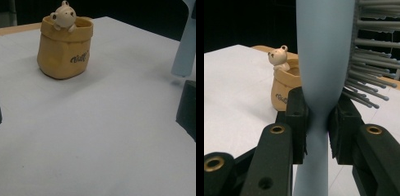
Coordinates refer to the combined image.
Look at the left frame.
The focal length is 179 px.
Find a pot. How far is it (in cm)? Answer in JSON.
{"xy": [64, 48], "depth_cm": 24.6}
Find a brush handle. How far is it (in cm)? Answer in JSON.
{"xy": [186, 49], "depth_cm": 26.9}
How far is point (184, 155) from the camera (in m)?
0.188
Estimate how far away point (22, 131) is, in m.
0.187
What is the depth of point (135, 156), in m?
0.179
